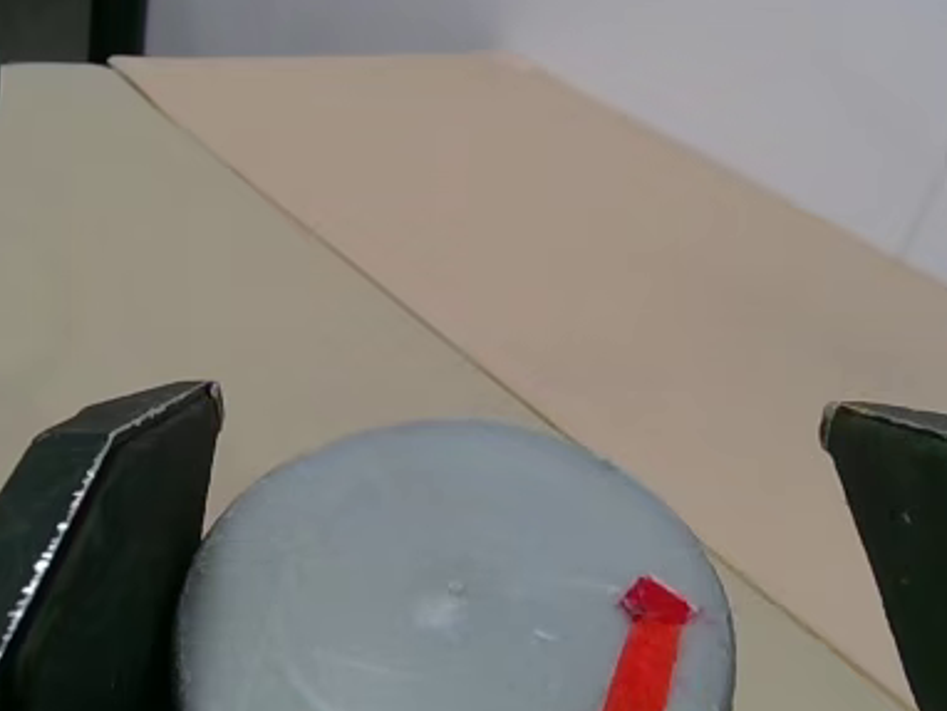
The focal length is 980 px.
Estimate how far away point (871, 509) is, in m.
0.094
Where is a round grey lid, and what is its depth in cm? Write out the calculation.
Location: (405, 623)
Endpoints: (186, 585), (729, 687)
Size in the image = √((729 - 186)² + (687 - 585)²) = 552 px
True size ≈ 4.4 cm
Depth = focal length · true size / size in the image = 980 · 4.4 / 552 = 7.8 cm
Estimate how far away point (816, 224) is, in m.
0.708
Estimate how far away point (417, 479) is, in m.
0.085
